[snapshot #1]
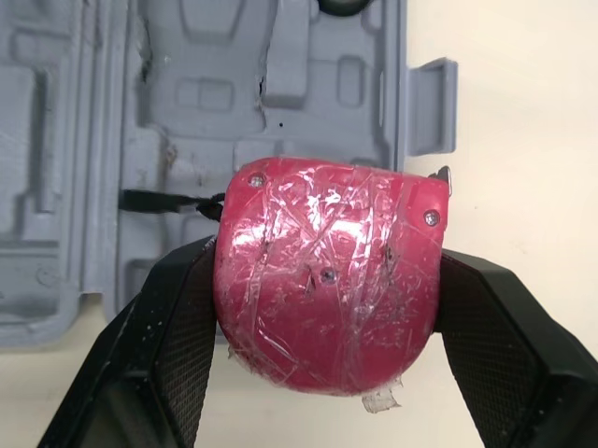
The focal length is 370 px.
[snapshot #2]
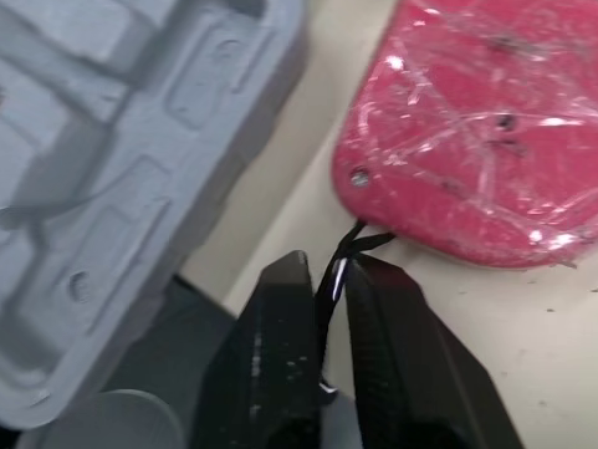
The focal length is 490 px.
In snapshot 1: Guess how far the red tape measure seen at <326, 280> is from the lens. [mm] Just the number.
86

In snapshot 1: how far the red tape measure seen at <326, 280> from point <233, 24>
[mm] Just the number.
130

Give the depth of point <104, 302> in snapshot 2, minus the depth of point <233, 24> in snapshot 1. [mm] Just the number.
-59

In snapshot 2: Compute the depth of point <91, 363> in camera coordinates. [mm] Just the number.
101

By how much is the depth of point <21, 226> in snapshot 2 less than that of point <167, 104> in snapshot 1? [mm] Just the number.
33

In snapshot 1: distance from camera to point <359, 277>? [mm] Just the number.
87

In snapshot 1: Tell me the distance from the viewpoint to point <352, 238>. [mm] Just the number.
89

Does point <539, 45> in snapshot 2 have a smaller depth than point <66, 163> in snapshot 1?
yes

